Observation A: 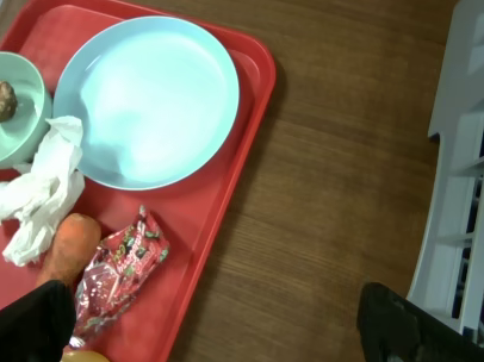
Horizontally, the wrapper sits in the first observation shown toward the left.
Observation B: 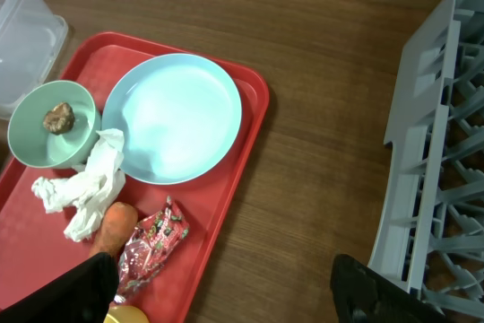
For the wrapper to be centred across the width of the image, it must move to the right.
